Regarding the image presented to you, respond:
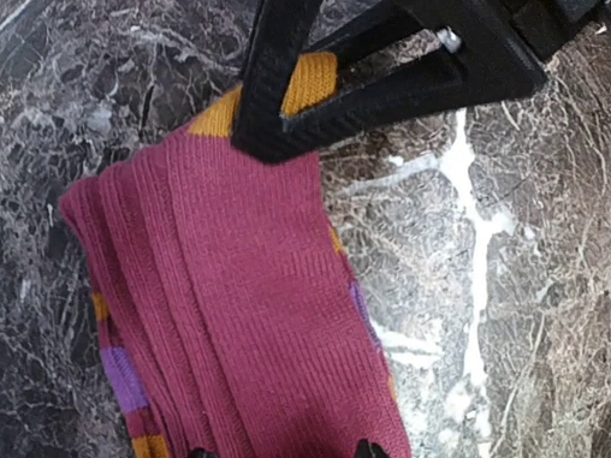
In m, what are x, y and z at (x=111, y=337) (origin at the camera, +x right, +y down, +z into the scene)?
(-0.061, 0.034, 0.116)

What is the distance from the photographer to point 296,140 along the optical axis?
113 mm

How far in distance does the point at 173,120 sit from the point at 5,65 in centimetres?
9.3

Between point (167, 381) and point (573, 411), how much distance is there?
0.150 m

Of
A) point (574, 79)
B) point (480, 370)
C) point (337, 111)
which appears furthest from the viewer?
point (574, 79)

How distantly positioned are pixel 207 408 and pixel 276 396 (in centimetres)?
2.0

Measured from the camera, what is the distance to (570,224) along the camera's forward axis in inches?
5.62

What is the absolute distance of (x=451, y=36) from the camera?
0.081 m

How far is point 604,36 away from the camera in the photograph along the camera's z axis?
0.543ft

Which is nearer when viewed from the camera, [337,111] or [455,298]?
[337,111]

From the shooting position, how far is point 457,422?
0.413 ft

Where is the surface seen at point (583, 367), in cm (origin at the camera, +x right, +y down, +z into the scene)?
(11.2, 5.3, 13.2)

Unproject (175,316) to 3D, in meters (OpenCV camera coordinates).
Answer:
(-0.037, 0.025, 0.111)

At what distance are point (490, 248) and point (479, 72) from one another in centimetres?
7.2

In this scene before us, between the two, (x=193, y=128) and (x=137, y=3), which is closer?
(x=193, y=128)

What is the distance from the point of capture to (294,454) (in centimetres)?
10.4

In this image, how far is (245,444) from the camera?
10.6cm

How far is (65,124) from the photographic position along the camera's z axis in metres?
0.137

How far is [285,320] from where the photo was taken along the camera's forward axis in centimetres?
11.2

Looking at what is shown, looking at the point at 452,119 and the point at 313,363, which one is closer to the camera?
the point at 313,363

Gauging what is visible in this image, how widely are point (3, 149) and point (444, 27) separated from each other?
0.529 ft

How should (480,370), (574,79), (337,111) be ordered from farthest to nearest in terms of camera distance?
(574,79)
(480,370)
(337,111)

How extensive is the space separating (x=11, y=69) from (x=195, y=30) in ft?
0.282
